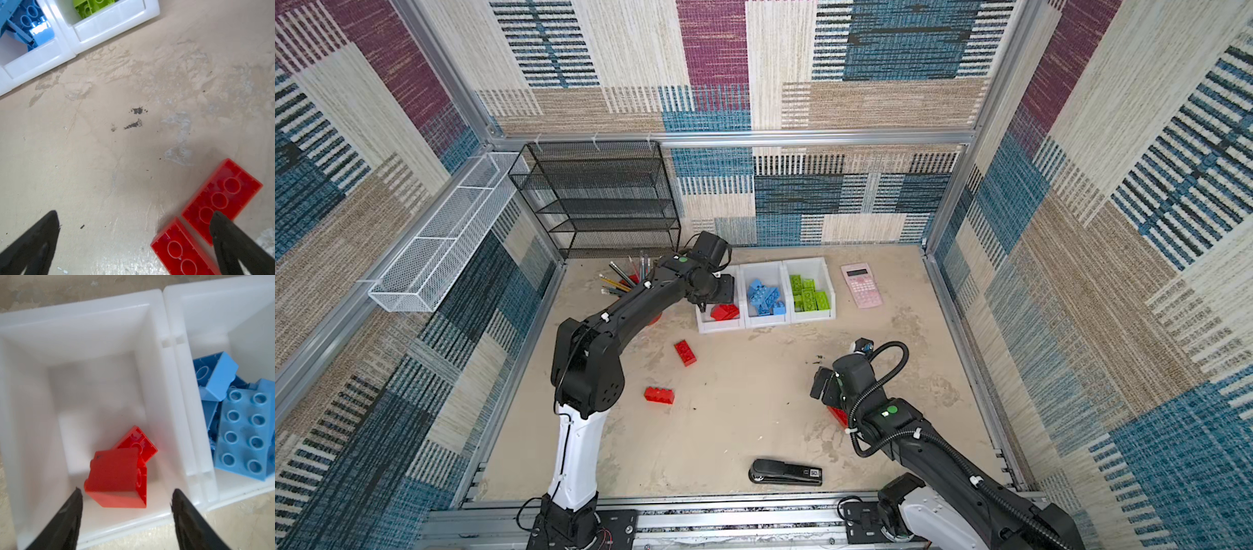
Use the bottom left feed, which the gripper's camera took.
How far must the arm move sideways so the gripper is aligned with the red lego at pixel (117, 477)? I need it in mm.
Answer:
Approximately 7 millimetres to the left.
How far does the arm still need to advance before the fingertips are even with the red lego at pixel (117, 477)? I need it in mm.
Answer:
Approximately 23 millimetres.
